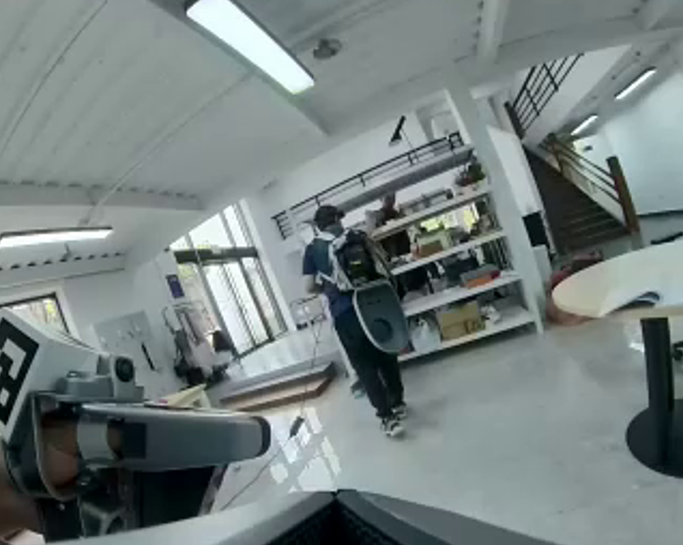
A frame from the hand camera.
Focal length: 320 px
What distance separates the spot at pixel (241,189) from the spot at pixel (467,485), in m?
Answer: 4.01
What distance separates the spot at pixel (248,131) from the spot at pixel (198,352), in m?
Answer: 3.57
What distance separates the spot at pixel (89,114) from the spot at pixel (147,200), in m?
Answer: 1.59
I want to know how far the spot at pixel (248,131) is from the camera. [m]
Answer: 3.30
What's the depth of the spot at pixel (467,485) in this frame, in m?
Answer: 1.24
